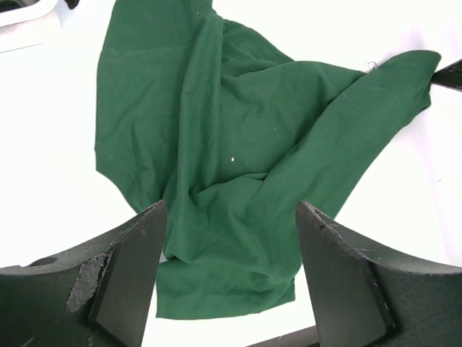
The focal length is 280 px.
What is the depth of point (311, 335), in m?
0.413
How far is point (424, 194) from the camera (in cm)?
46.3
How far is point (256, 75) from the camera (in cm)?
41.5
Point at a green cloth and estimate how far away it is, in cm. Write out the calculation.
Location: (221, 128)
Opposite edges: (210, 317), (273, 46)
Size in pixels = sqrt((273 - 210)^2 + (317 - 46)^2) = 278 px
True size: about 40.4 cm
Depth = focal length * true size / size in pixels = 280 * 40.4 / 278 = 40.7 cm
